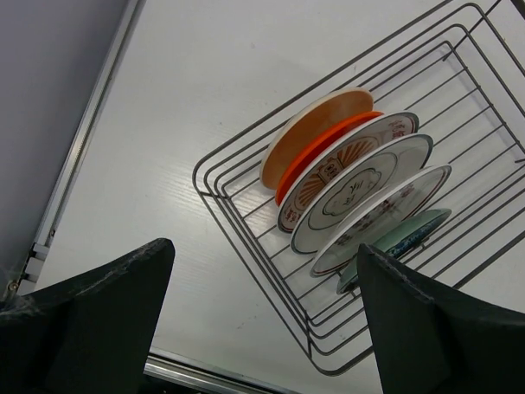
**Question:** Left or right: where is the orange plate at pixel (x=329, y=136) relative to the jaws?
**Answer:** right

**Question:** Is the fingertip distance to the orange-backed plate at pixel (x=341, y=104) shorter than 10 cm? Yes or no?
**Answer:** no

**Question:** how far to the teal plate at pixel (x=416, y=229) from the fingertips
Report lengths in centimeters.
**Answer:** 21.5 cm

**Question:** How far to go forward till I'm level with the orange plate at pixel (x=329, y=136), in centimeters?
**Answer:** 15.9 cm

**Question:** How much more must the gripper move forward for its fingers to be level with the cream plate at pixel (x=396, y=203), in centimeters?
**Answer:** 13.1 cm

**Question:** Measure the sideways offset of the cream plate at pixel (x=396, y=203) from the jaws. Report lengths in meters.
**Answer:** right: 0.119 m

